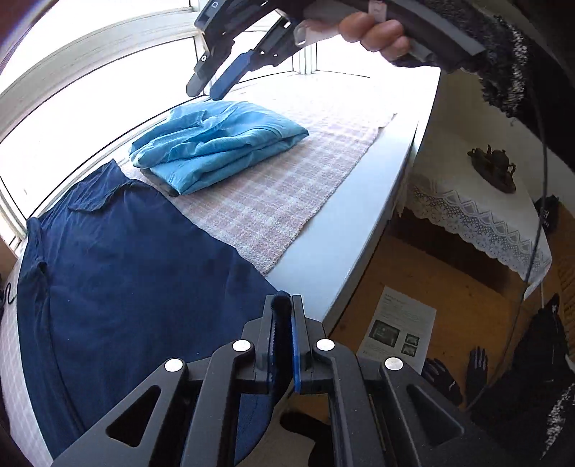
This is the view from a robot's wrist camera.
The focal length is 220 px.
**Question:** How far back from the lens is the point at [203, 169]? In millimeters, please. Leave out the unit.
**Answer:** 275

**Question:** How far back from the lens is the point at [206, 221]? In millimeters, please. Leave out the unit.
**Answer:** 265

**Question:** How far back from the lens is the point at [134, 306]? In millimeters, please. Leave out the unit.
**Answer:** 173

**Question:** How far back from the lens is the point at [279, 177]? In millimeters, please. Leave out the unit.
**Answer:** 312

